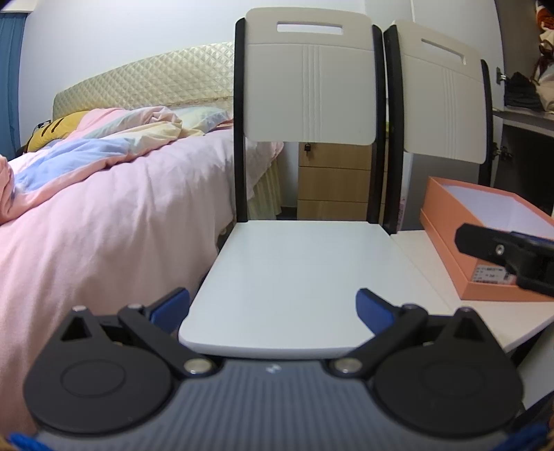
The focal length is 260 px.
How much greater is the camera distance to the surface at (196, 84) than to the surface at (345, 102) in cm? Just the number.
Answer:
68.1
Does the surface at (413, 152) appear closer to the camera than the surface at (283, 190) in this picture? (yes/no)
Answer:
yes
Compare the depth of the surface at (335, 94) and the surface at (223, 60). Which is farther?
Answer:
surface at (223, 60)
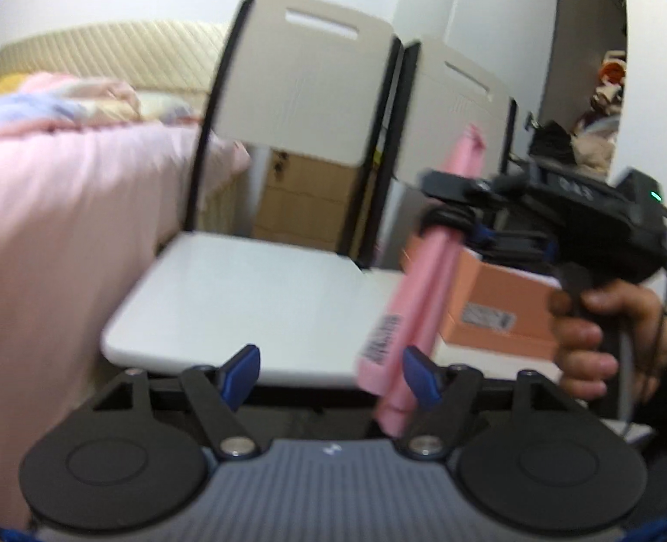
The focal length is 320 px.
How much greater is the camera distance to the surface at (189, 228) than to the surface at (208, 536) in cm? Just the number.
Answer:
53.7
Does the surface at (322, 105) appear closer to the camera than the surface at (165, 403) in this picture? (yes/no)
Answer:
no
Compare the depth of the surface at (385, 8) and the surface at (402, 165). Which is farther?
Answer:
surface at (385, 8)
